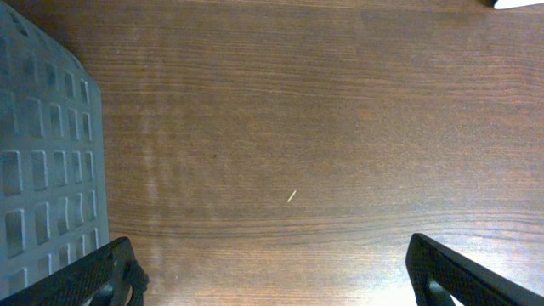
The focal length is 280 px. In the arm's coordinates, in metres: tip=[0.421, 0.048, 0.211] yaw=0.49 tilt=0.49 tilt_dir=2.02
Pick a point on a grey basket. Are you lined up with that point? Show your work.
Grey basket: at (53, 213)
Spot straight below the gripper: (267, 189)
Error right in the image ≈ -0.169 m
Error up in the image ≈ -0.012 m
Image right, in the arm's axes = (cos(yaw), sin(yaw)) = (cos(0.49), sin(0.49)) = (0.882, 0.471)
Image up, in the arm's axes = (-sin(yaw), cos(yaw)) = (-0.471, 0.882)
Move = error right × image right + error up × image up = -0.169 × (0.882, 0.471) + (-0.012) × (-0.471, 0.882) = (-0.143, -0.090) m
Goal = tip + move = (0.421, 0.048) + (-0.143, -0.090) = (0.278, -0.042) m
Length of the move = √((-0.143)² + (-0.090)²) = 0.169 m
Lined up (within 0.02 m)? 0.169 ≥ 0.02, so no
